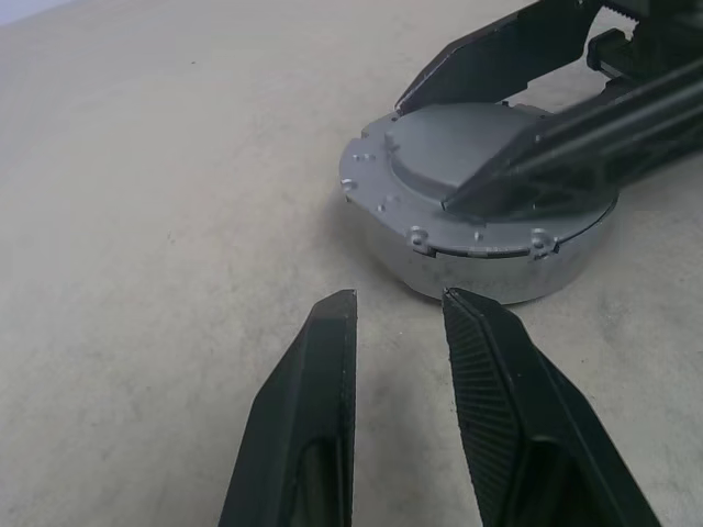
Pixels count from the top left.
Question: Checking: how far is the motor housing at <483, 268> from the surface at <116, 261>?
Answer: approx 0.145 meters

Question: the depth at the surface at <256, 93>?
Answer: Its depth is about 0.250 meters.

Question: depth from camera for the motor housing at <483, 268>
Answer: About 0.117 meters.

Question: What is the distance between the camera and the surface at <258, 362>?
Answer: Somewhere near 0.138 meters.

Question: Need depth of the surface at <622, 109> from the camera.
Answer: Depth: 0.094 meters.

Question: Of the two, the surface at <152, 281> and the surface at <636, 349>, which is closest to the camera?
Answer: That's the surface at <636, 349>.

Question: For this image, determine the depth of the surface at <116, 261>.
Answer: Depth: 0.176 meters.

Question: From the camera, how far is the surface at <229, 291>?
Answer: Roughly 0.159 meters from the viewpoint.

